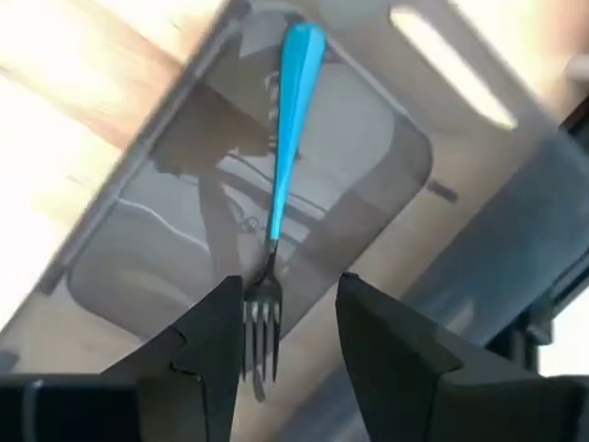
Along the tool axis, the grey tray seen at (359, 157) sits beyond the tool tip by 0.10 m.
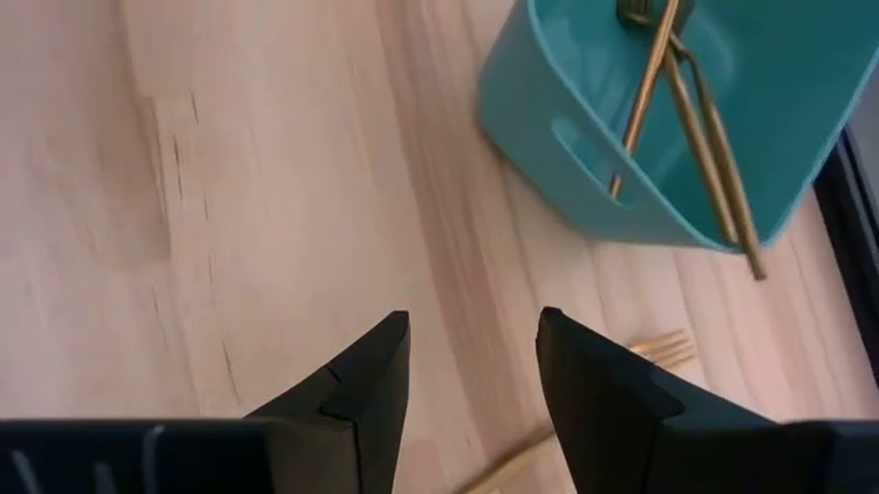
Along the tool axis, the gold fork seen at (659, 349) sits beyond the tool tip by 0.12 m.
